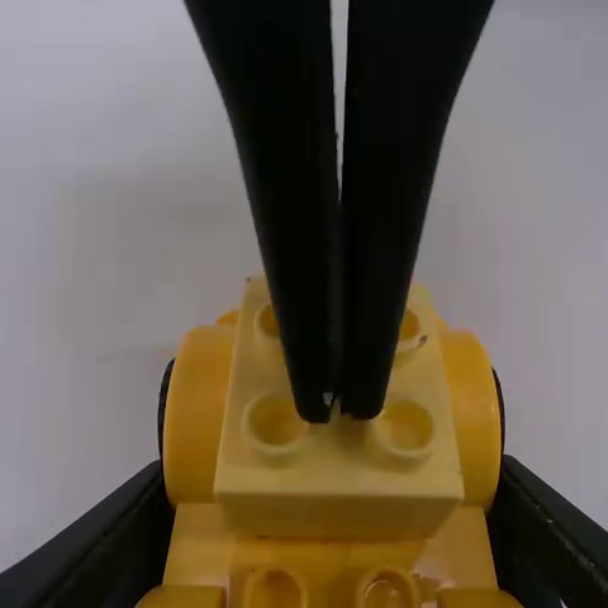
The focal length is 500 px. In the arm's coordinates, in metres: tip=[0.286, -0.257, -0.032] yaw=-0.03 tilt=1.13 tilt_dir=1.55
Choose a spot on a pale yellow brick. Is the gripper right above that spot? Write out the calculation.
Pale yellow brick: pixel (336, 476)
Where the gripper would land: (331, 488)
Gap right in the picture ≈ 0.002 m
Gap up in the picture ≈ -0.011 m (as if seen from straight overhead; perspective puts the point's pixel above the landing spot)
Picture right, in the arm's axes = (cos(yaw), sin(yaw)) = (cos(-0.03), sin(-0.03)) = (1.000, -0.030)
Picture up, in the arm's axes = (-sin(yaw), cos(yaw)) = (0.030, 1.000)
Move = gap right × picture right + gap up × picture up = 0.002 × (1.000, -0.030) + (-0.011) × (0.030, 1.000) = (0.002, -0.011) m
Target = tip + move = (0.286, -0.257) + (0.002, -0.011) = (0.288, -0.268) m
Distance to move = √(0.002² + (-0.011)²) = 0.011 m
Lined up (within 0.02 m)? 0.011 < 0.02, so yes
